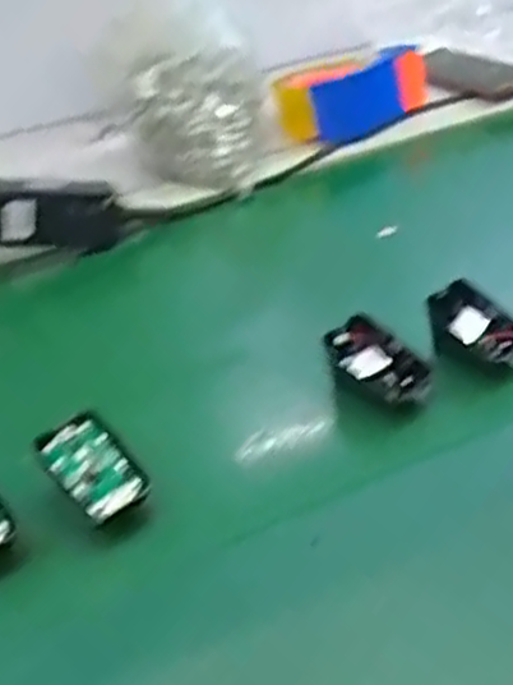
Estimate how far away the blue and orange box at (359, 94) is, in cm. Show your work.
Edge pixels: (278, 117), (426, 81)
Physical size ≈ 15.6 cm
Apparent size = √((426 − 278)² + (117 − 81)²) = 152 px
Focal length ≈ 910 px
Distance = focal length × physical size ÷ apparent size = 910 × 15.6 ÷ 152 = 93.4 cm
